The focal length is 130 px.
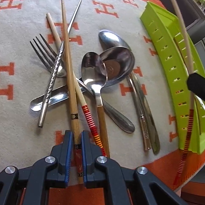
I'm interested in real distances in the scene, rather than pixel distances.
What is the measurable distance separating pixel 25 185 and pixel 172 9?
39.52 inches

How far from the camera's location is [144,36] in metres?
0.226

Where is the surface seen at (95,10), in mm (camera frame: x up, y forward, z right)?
(164, 193, -4)

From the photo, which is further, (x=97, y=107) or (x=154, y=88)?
(x=154, y=88)

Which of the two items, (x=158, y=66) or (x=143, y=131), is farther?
(x=158, y=66)

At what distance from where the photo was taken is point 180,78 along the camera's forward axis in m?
0.187

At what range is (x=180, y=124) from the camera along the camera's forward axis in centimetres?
19.7

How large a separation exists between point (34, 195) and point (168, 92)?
0.763 feet

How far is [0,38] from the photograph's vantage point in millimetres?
117

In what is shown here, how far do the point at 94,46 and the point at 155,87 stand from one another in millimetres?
114

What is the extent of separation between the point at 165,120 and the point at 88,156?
156mm

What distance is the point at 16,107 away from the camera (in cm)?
11.4

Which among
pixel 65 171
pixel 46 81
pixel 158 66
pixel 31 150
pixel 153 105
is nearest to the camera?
pixel 65 171

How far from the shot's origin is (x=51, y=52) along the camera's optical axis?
0.464 ft

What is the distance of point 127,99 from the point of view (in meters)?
0.171

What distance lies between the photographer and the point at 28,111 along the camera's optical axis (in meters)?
0.118

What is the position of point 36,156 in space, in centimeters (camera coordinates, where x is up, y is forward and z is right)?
(-5.6, 11.2, -6.4)
